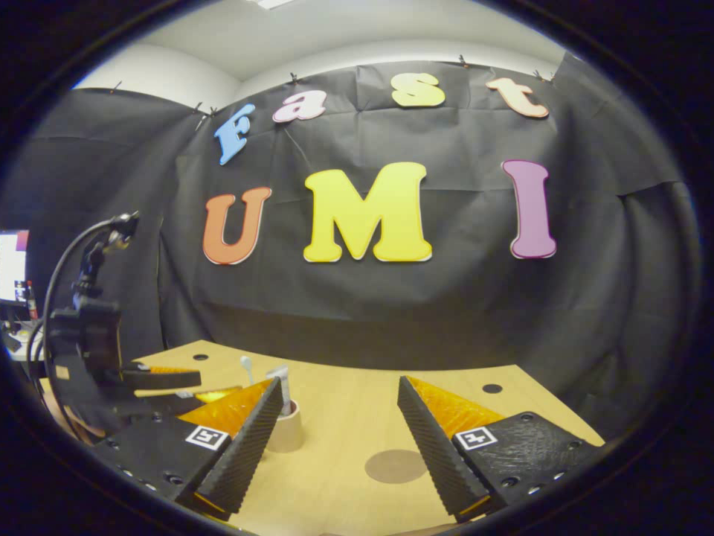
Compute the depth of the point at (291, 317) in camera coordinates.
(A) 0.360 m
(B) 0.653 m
B
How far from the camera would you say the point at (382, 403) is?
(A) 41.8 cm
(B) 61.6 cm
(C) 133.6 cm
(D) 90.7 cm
A
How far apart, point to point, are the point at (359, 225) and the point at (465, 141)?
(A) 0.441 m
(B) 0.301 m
A
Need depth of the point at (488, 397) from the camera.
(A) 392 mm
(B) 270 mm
A
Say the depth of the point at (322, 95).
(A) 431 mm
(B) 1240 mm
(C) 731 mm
C
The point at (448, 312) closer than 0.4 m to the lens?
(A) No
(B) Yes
A
